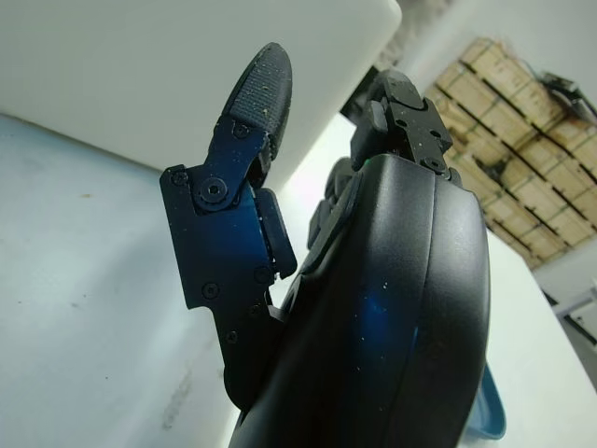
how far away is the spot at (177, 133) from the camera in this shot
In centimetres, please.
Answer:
about 20.5cm
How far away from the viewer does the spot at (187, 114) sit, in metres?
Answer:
about 0.194m
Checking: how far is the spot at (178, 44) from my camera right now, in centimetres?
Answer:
about 16.1cm
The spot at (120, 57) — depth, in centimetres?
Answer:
about 16.6cm
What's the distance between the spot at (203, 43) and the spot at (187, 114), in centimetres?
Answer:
about 4.9cm
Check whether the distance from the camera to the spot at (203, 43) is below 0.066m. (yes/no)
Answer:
no
